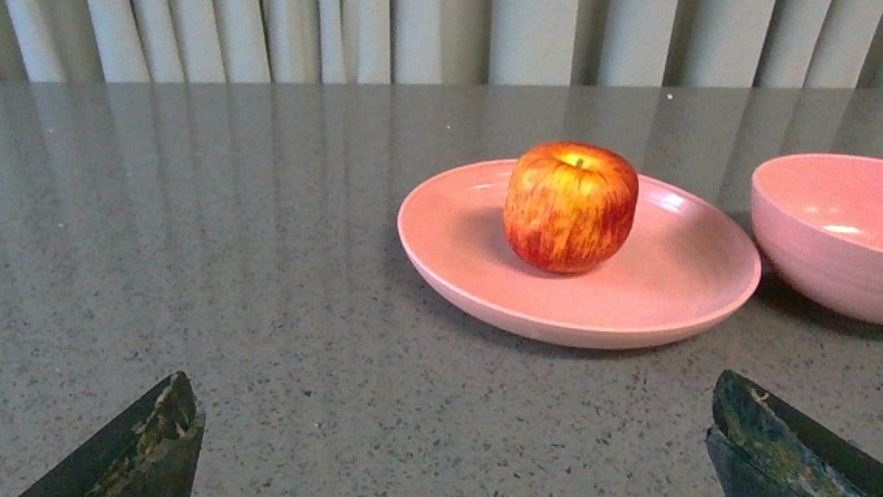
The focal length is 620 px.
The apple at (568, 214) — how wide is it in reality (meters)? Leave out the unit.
0.067
